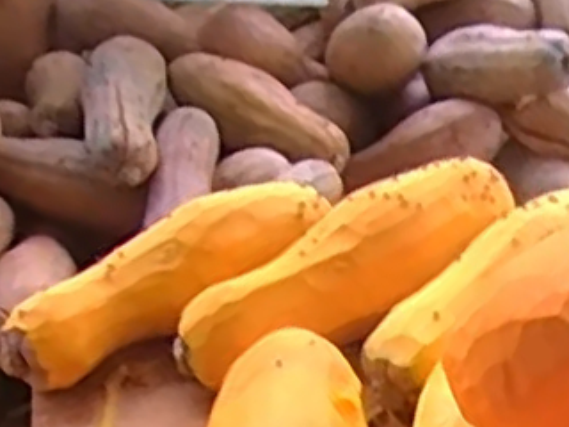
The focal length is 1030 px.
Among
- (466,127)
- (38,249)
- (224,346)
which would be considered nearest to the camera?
(224,346)

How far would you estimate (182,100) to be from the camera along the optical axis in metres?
1.47

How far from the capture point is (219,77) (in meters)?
1.42

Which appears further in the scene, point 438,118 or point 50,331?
point 438,118

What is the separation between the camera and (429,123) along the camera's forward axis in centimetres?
149.7

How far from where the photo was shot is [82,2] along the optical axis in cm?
158.8

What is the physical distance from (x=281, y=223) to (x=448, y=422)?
31.7cm

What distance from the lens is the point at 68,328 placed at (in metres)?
0.94

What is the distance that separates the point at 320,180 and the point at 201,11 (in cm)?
39.8

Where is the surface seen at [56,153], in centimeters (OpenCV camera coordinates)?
(-30.7, -8.0, 139.7)

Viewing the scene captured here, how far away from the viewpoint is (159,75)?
1.45 m

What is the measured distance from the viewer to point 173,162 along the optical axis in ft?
4.49

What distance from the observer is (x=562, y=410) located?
645mm

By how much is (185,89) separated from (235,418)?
77.5cm

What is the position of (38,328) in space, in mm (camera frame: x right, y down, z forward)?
(-220, 102, 928)

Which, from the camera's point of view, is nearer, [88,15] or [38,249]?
[38,249]

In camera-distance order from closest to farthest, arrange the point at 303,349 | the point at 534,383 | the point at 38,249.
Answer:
the point at 534,383 < the point at 303,349 < the point at 38,249

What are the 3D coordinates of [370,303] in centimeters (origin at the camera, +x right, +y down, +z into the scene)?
(8.0, 8.3, 95.3)

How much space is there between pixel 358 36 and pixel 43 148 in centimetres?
48.3

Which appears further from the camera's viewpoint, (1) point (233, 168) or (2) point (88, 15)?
(2) point (88, 15)

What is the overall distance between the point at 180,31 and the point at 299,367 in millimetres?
894

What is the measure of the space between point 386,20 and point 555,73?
0.26 metres

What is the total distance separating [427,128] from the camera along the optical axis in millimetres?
1485
